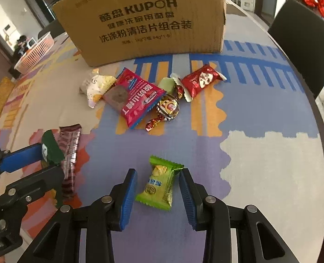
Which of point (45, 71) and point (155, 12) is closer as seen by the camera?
point (155, 12)

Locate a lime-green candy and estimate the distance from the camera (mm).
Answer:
(160, 183), 114 mm

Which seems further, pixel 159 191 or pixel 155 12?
pixel 155 12

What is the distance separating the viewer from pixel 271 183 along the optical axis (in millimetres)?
105

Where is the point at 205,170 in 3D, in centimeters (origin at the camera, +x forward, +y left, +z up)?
(12.6, -4.0, -3.6)

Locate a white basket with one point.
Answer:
(35, 53)

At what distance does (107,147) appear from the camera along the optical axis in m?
0.154

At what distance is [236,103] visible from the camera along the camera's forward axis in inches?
5.87

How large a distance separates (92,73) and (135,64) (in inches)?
2.70

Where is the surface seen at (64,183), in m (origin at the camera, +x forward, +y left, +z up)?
(0.139, 0.121, -0.064)

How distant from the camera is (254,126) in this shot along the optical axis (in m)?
0.134

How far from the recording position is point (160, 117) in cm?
14.9

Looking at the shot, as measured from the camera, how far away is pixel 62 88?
23.0 cm

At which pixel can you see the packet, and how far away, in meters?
(50, 146), 0.096 meters

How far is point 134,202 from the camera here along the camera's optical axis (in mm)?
123

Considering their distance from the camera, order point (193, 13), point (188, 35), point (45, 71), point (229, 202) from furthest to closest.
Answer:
point (45, 71)
point (188, 35)
point (193, 13)
point (229, 202)

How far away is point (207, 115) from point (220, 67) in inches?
3.37

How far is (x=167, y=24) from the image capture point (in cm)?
15.1

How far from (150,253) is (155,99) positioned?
0.160 meters

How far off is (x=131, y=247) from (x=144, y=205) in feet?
0.160

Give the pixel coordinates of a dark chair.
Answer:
(305, 44)
